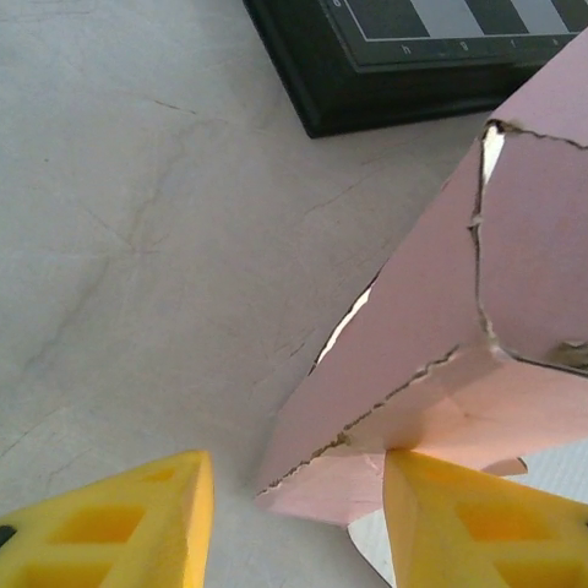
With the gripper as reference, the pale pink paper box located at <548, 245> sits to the right.
